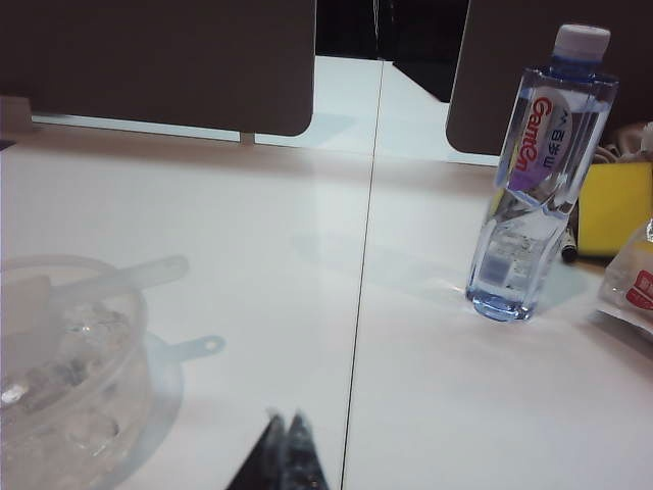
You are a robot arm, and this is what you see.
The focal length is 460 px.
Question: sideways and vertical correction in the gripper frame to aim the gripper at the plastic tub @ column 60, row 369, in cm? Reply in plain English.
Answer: You'd move 17.0 cm to the left and 14.5 cm down.

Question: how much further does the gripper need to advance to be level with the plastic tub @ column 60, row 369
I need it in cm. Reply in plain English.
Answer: Around 14.9 cm forward.

